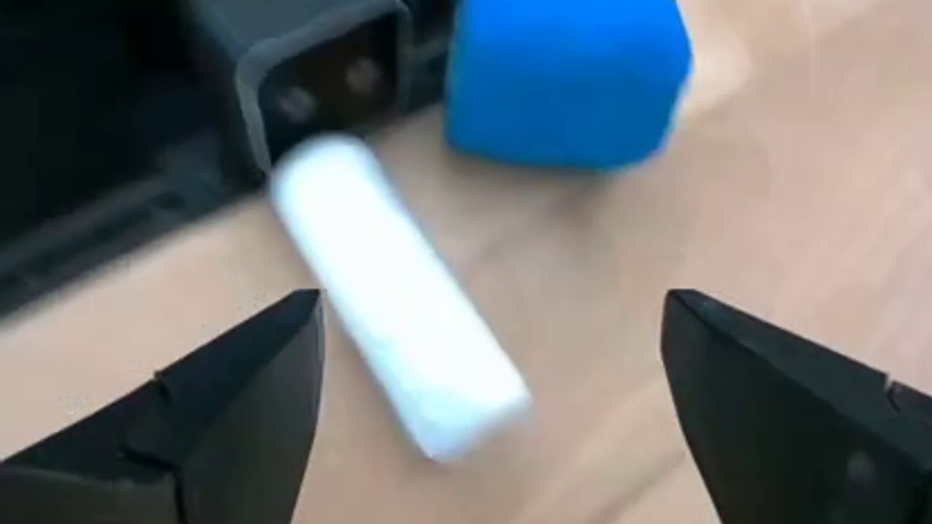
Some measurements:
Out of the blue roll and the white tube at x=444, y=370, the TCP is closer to the white tube.
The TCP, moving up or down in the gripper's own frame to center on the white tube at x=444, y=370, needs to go 2.8 cm down.
